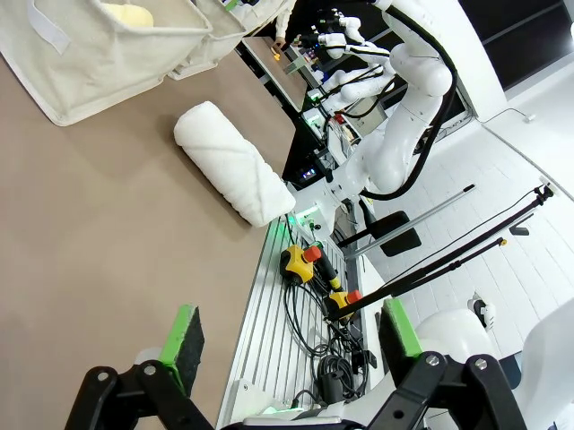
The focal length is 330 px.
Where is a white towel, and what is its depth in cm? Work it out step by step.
Location: (231, 163)
Edges: (187, 112), (277, 216)
Size in pixels = √((277 − 187)² + (216 − 112)²) = 138 px
Physical size ≈ 20.6 cm
Depth = focal length × physical size ÷ size in pixels = 330 × 20.6 ÷ 138 = 49.3 cm
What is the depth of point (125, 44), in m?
0.260
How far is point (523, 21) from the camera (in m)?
2.901
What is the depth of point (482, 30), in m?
3.127
